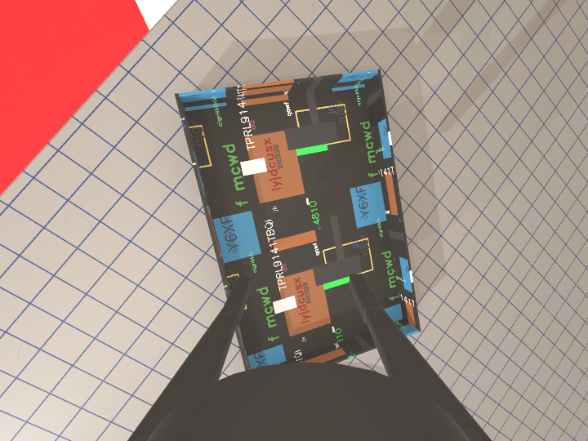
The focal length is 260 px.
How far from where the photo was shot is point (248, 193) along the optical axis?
0.20 m

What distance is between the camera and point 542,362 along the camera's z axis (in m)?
0.30

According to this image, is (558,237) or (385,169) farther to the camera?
(558,237)

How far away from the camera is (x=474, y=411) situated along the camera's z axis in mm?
279

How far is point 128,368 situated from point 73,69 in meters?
1.17

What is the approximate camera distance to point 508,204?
26.8 centimetres

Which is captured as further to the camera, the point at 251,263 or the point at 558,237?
the point at 558,237

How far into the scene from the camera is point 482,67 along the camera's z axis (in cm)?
24.7

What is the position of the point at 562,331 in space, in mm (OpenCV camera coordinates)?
(309, 127, 302)

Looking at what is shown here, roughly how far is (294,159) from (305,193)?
0.03 metres

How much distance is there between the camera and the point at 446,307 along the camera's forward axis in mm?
259

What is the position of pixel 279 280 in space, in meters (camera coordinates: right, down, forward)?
(-0.012, 0.049, 0.213)

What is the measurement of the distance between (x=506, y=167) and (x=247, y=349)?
0.986 ft

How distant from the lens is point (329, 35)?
8.25 inches

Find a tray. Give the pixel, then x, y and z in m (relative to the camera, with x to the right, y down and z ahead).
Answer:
[302, 211], at (0.007, -0.008, 0.213)

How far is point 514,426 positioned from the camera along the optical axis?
0.30 meters

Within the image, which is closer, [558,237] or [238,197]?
[238,197]

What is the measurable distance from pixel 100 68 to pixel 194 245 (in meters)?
1.12
